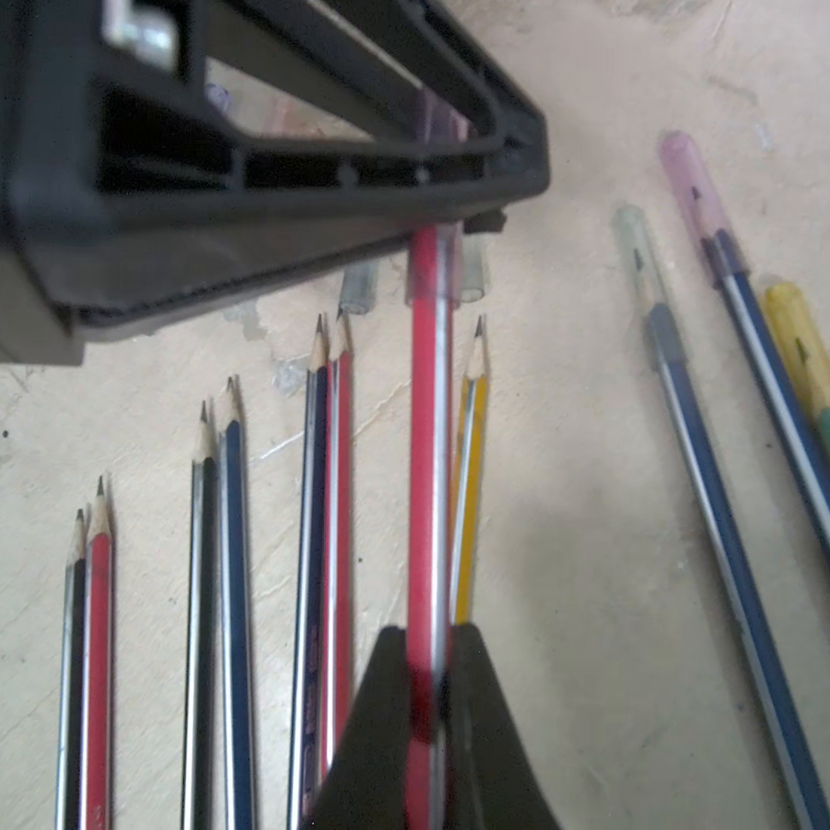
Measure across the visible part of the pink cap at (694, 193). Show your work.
True size ≈ 4.8 cm
Edge pixels: (669, 133), (729, 275)
Size in pixels = √((729 - 669)² + (275 - 133)²) = 154 px
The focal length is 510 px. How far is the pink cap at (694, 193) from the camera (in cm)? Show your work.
Depth = focal length × true size / size in pixels = 510 × 4.8 / 154 = 15.9 cm
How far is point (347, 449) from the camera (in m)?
0.156
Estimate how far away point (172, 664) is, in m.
0.155
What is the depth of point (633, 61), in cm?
17.3
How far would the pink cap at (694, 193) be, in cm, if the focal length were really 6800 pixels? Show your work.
Depth = focal length × true size / size in pixels = 6800 × 4.8 / 154 = 211.9 cm
